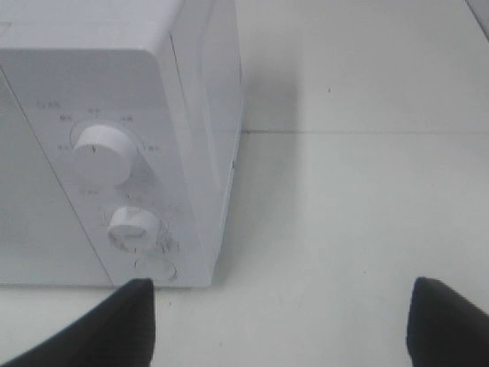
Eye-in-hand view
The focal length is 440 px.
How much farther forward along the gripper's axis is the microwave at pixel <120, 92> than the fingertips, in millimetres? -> 166 mm
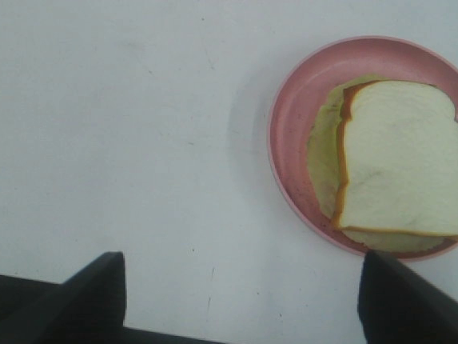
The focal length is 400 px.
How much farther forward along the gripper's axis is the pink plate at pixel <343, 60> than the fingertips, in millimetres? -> 295 mm
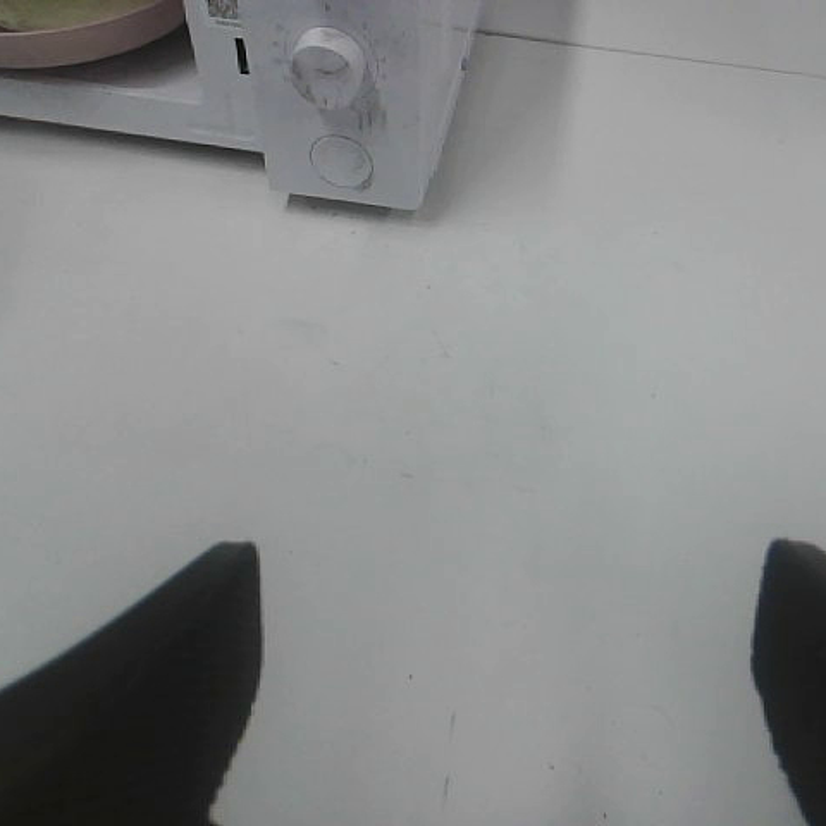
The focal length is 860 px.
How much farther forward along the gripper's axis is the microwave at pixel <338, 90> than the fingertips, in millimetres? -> 365 mm
